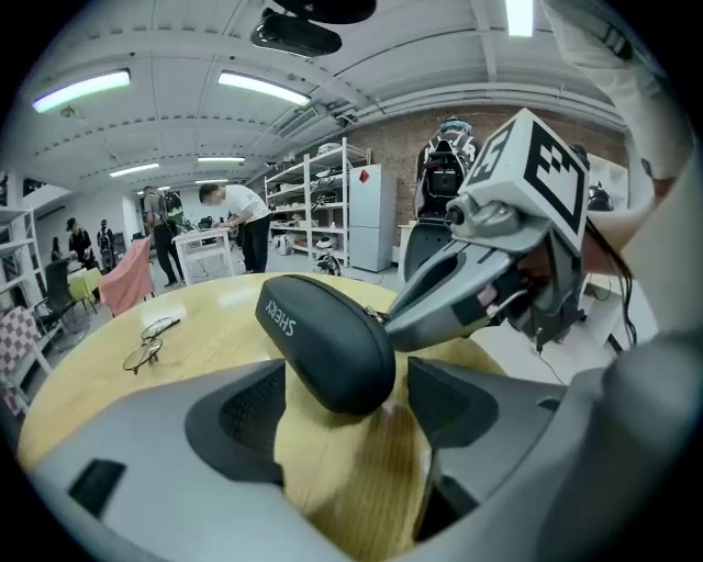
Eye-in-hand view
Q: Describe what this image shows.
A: A fisheye view of a gripper at a round wooden table with a dark hard case between its jaws, a second gripper carrying a marker cube beside it, and a workshop with people and shelves behind.
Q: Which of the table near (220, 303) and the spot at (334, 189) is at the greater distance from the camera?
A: the spot at (334, 189)
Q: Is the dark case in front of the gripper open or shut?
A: Shut.
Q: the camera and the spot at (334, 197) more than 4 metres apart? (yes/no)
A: no
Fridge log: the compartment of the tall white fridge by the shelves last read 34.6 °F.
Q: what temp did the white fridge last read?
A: The white fridge last read 34.6 °F.
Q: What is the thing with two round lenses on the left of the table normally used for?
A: Helping someone see clearly.
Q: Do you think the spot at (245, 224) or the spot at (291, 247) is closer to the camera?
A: the spot at (245, 224)
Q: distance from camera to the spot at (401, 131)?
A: around 1.97 metres
